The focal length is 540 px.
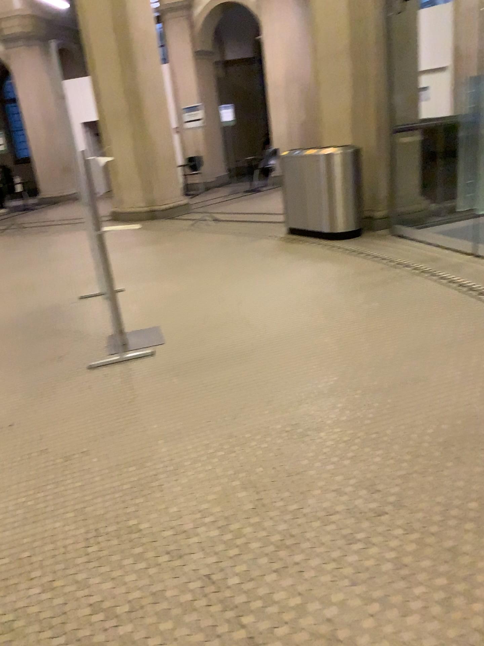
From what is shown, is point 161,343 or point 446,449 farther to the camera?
point 161,343

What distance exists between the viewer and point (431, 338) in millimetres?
3373

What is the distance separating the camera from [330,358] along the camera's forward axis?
326cm

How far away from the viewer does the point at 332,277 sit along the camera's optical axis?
487 cm

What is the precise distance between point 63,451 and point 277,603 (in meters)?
1.38

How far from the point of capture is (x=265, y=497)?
210cm

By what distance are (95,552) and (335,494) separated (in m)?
0.91

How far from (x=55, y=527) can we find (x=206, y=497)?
1.95 ft

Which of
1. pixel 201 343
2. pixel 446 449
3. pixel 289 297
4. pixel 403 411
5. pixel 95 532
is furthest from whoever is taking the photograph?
pixel 289 297

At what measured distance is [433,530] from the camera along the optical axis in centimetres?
184

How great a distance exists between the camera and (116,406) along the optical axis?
2.98m

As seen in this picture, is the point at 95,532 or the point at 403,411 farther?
the point at 403,411

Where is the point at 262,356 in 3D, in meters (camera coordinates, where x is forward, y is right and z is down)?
(3.40, 0.14, 0.25)

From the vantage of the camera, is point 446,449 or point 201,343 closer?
point 446,449

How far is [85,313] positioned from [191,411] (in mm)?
2242

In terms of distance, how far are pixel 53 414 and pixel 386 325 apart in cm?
220

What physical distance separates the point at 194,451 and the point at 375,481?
0.83 metres

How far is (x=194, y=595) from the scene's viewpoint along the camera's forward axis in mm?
1702

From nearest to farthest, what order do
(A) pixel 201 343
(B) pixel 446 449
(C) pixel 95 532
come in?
(C) pixel 95 532 < (B) pixel 446 449 < (A) pixel 201 343

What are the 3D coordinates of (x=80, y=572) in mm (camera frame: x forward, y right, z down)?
(1840, -551, 882)

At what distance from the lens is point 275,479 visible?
7.23 feet

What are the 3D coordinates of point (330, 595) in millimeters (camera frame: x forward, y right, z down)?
(1634, 273, 853)

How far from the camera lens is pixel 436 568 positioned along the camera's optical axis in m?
1.69
